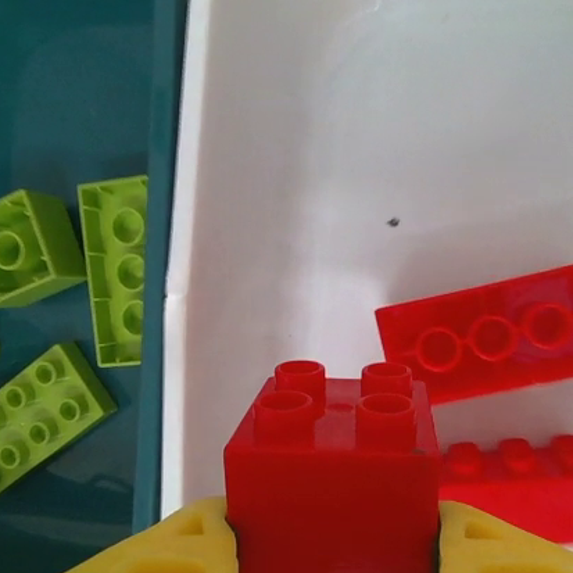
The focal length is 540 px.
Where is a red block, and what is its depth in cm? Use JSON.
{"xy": [532, 329], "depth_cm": 15.4}
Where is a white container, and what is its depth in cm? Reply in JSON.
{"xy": [532, 135], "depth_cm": 17.1}
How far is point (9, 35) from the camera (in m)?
0.202
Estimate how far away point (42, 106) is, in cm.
20.2
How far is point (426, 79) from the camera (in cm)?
17.5
